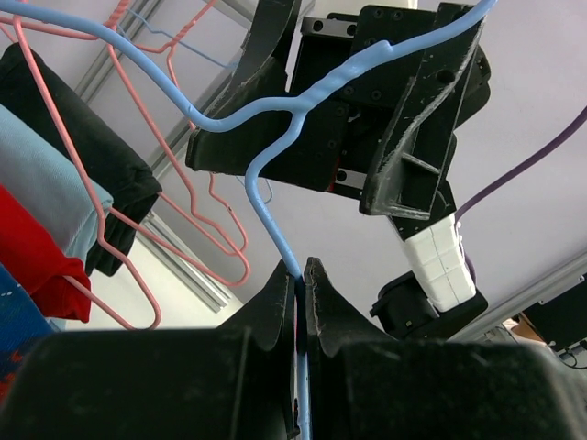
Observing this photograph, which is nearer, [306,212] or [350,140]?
[350,140]

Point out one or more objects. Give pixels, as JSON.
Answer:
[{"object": "blue wire", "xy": [272, 215]}]

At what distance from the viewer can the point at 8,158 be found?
0.968ft

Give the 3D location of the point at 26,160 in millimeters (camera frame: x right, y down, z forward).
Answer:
(-229, -50, 298)

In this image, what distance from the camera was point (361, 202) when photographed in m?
0.117

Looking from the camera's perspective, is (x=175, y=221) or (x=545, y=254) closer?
(x=545, y=254)

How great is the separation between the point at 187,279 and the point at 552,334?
2.853 ft

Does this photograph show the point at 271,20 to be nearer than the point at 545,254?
Yes

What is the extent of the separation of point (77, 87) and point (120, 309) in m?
0.555

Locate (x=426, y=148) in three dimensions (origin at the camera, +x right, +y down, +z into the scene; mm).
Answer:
(64, -36, 178)

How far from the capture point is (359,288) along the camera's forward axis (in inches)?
33.74

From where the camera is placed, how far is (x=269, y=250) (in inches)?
34.68

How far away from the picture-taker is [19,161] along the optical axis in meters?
0.297

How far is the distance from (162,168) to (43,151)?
406mm

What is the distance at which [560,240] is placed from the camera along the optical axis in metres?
0.753

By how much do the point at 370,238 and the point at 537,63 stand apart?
0.466 meters

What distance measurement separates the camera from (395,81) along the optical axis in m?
0.186

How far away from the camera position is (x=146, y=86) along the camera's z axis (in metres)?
0.815
